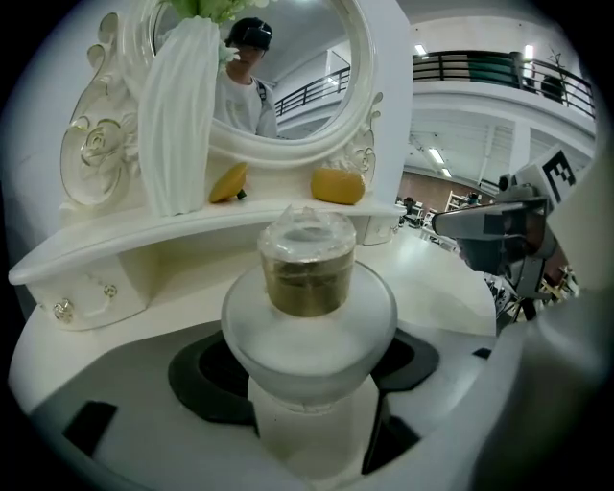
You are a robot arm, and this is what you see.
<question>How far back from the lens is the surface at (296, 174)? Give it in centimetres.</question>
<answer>~25.2 centimetres</answer>
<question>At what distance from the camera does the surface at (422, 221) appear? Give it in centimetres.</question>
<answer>~483.0 centimetres</answer>
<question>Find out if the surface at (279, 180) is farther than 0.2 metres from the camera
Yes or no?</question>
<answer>yes</answer>
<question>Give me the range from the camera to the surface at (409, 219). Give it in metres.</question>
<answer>~4.920 metres</answer>
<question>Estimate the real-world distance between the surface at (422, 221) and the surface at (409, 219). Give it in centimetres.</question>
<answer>~62.6 centimetres</answer>
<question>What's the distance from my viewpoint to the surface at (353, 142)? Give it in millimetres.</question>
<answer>~299 millimetres</answer>
